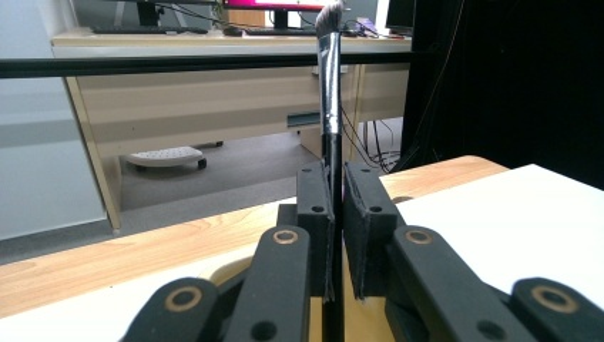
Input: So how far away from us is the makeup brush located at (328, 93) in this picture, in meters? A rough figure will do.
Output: ~0.12 meters
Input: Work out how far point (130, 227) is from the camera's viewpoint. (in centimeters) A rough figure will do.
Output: ~133 centimeters
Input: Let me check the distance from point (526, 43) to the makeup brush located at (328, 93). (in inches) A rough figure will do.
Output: ~58 inches
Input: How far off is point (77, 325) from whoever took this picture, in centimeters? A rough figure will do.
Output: ~22 centimeters
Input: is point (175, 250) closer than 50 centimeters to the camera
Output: yes
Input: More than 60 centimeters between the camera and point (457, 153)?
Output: yes
